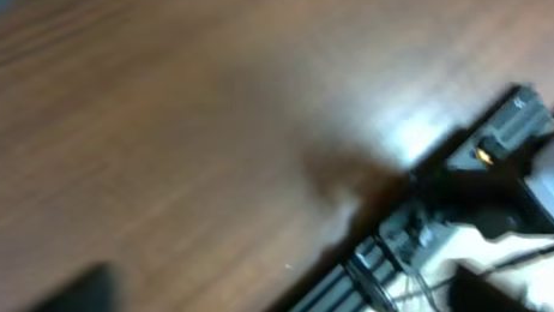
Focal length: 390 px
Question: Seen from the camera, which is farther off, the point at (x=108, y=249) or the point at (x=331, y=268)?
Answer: the point at (x=331, y=268)

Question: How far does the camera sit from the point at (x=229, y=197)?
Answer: 386 mm

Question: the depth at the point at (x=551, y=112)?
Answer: 497 mm

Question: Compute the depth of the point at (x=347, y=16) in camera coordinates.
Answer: 430 mm

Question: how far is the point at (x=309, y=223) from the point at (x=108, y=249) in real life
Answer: 193 mm

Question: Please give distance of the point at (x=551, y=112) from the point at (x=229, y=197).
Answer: 437 mm

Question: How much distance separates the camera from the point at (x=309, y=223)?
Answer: 410 mm

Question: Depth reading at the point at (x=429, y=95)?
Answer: 461 mm

